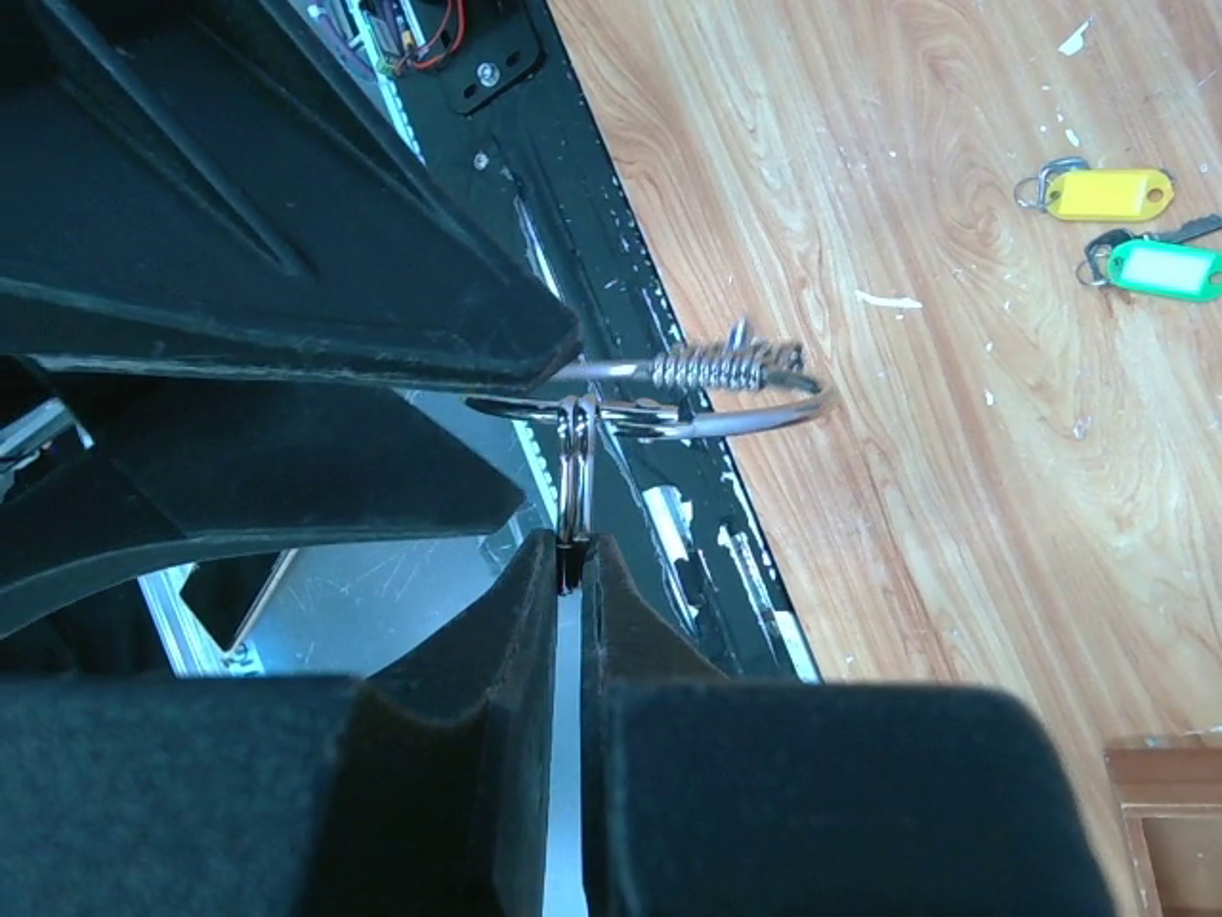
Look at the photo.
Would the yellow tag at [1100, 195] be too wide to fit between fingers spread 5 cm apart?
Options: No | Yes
No
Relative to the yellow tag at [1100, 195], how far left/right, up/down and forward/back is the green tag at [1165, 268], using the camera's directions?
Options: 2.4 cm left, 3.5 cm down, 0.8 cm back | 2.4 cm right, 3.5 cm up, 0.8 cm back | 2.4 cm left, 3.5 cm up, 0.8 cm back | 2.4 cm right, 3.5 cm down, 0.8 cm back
2.4 cm right, 3.5 cm down, 0.8 cm back
